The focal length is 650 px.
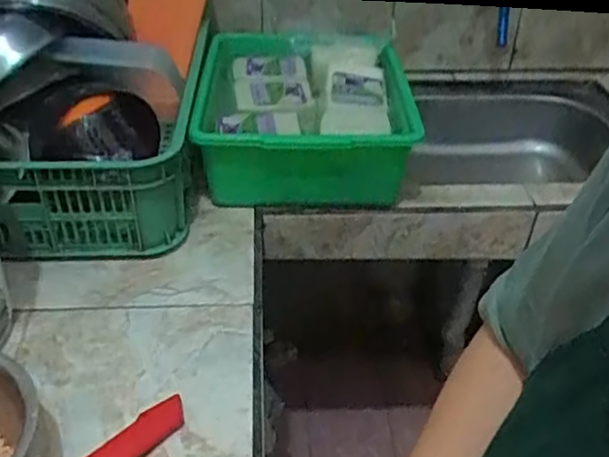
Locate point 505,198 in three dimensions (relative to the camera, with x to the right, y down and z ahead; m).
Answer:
(0.292, -0.043, 0.938)

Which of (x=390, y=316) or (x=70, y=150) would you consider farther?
(x=390, y=316)

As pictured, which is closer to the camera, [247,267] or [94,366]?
[94,366]

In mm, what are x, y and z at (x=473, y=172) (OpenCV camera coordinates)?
(332, -111, 1271)

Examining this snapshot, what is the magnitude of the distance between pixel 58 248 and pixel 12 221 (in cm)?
6.3

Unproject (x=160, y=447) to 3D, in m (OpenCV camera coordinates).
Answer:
(-0.130, 0.199, 0.585)

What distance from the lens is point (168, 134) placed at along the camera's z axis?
3.614ft

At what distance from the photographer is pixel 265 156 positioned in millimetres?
882

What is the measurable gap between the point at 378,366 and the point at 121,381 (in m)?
1.32

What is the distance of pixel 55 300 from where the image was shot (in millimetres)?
734

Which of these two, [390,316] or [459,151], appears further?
[390,316]

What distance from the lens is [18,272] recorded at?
744mm

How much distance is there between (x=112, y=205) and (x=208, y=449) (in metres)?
0.33

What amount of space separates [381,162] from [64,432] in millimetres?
505

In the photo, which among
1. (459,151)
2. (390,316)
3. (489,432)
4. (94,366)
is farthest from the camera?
(390,316)

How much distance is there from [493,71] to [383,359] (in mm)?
923

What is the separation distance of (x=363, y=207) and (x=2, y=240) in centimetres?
46.8

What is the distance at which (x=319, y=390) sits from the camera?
1786mm

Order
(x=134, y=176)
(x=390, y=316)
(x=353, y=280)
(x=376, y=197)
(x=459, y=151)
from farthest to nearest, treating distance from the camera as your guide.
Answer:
(x=390, y=316)
(x=353, y=280)
(x=459, y=151)
(x=376, y=197)
(x=134, y=176)

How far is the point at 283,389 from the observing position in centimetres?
169.3

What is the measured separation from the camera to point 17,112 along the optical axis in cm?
87.5

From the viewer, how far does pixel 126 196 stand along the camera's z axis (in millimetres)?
769

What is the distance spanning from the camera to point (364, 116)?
0.95m
